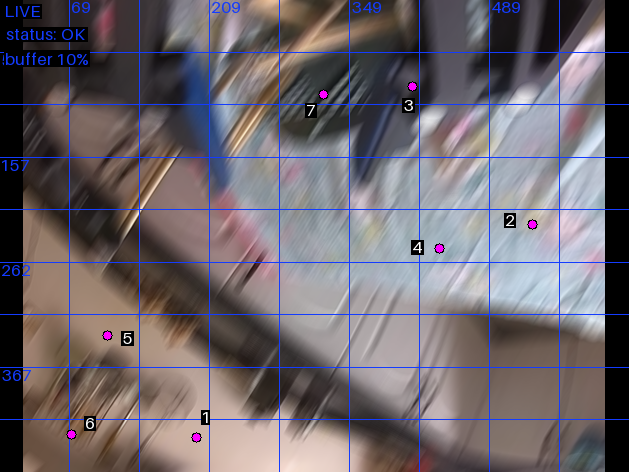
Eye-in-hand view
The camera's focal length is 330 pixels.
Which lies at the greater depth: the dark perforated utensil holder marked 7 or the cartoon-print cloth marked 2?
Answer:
cartoon-print cloth
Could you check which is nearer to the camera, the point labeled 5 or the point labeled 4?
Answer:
point labeled 4
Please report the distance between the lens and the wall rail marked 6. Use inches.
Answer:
31.2
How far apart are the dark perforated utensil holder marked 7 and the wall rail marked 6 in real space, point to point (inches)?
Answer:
53.1
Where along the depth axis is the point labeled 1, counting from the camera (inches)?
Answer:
41.6
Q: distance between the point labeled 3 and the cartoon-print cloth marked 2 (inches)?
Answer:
14.6
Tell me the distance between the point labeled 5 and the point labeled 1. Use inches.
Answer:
21.0
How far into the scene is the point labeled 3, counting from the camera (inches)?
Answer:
3.0
